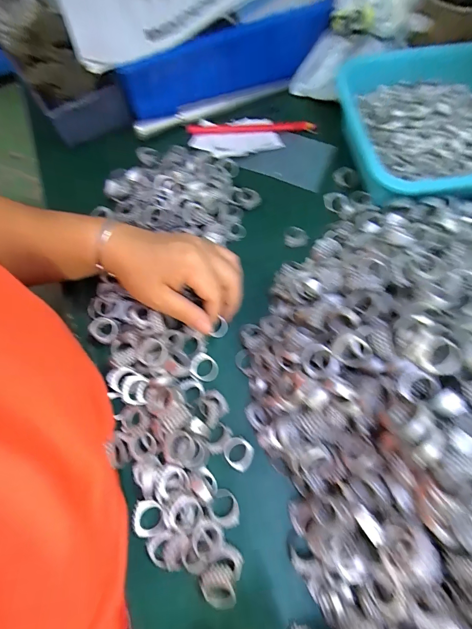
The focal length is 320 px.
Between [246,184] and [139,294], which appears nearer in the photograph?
[139,294]

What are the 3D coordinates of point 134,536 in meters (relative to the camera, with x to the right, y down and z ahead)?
(-0.079, 0.171, 0.255)

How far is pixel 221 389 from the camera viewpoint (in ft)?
0.990

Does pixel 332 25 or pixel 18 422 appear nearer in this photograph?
pixel 18 422

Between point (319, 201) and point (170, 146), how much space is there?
204 mm

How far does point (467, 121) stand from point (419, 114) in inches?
2.13

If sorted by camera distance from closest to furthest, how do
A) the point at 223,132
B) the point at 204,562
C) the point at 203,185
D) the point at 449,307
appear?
1. the point at 449,307
2. the point at 204,562
3. the point at 203,185
4. the point at 223,132

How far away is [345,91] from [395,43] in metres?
0.082

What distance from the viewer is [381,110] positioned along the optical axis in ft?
1.074

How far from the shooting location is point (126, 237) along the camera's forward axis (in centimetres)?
27.5

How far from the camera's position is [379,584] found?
0.214 metres

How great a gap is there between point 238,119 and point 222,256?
0.817ft

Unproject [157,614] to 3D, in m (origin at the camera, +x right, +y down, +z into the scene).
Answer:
(-0.058, 0.222, 0.246)

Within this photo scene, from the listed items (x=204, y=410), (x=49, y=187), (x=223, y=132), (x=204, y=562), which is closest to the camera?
(x=204, y=562)

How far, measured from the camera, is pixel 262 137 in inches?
16.40

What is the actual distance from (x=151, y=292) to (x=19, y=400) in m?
0.119

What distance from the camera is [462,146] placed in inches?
12.25

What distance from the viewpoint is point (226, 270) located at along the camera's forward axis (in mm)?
289

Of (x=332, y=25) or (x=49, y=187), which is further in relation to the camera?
(x=49, y=187)

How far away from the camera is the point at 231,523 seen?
25.7cm

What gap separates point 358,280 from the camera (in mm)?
247

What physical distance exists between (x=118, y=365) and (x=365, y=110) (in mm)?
349

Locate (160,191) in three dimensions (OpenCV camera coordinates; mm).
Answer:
(-82, -135, 353)
